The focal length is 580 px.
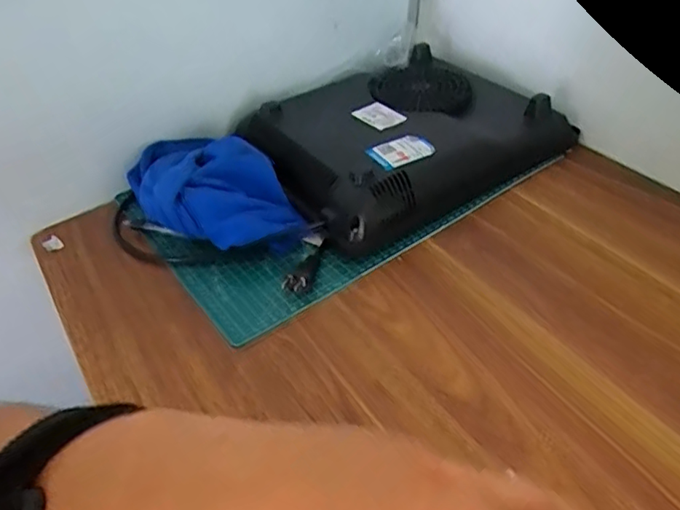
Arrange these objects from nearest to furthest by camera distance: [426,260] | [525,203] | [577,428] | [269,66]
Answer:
[577,428]
[426,260]
[525,203]
[269,66]

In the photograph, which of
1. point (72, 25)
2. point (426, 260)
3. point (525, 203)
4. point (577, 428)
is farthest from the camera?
point (525, 203)

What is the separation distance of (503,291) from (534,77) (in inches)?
14.99

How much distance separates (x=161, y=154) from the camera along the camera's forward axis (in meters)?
0.650

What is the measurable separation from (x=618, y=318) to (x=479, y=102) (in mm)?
327

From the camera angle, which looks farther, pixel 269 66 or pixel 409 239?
pixel 269 66

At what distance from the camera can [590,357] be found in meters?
0.472

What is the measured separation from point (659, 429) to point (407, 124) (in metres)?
0.398

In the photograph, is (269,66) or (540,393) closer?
(540,393)

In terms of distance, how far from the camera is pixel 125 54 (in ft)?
1.673

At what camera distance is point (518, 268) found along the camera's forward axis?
54.8 centimetres

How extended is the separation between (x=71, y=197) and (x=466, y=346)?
21.19 inches

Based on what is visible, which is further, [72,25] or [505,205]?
[505,205]

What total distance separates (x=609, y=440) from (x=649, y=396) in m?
0.056

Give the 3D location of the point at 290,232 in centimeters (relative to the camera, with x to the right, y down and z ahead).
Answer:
(-4.9, -2.2, 58.3)

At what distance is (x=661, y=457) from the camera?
0.403 meters

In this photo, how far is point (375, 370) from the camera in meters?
0.472

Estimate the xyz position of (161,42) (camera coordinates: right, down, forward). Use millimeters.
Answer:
(-171, -203, 555)

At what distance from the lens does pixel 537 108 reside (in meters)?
0.668

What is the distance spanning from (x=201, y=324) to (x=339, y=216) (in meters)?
0.173

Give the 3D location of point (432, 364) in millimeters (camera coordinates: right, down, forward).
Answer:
(75, 88, 467)

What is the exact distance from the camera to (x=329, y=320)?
20.47 inches

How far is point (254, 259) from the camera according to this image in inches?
22.78
